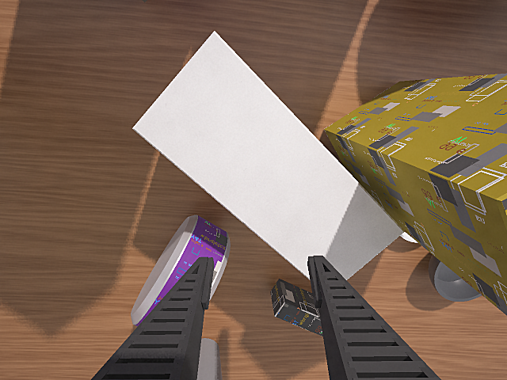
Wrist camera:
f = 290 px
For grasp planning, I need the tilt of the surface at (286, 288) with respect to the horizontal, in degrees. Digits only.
90

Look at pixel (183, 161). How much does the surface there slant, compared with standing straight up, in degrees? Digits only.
90

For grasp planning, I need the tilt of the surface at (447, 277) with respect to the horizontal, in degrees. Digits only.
1

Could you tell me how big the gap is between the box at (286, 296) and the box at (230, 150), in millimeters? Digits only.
51

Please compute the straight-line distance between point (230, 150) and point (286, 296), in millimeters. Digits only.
159

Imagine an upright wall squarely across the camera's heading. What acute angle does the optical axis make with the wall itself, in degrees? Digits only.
19

